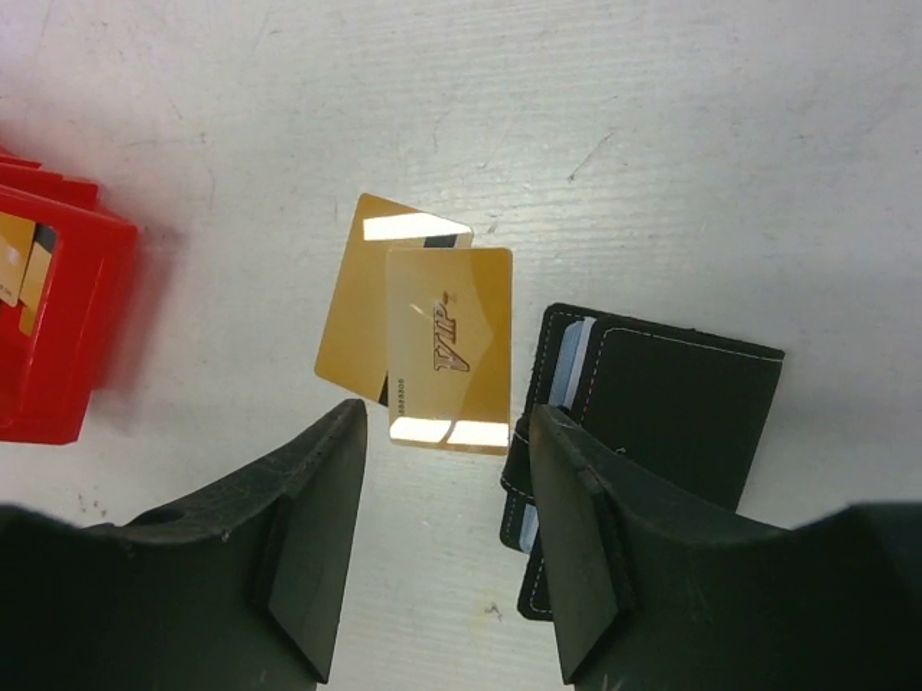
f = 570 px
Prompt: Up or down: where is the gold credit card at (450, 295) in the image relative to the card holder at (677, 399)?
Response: up

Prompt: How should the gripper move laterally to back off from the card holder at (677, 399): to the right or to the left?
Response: left

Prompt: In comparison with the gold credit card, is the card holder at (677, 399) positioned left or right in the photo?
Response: right

